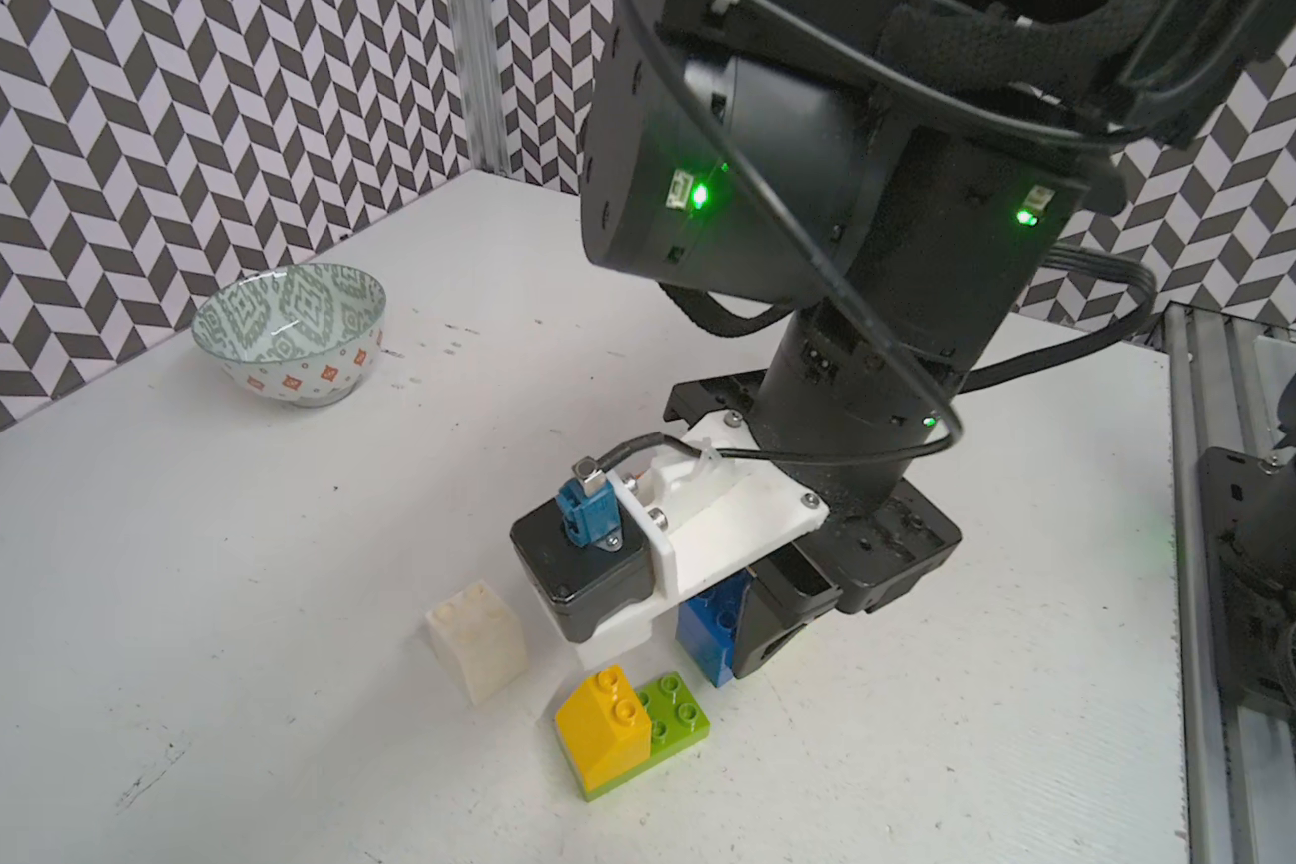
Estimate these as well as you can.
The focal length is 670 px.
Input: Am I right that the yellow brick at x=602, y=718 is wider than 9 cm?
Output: No.
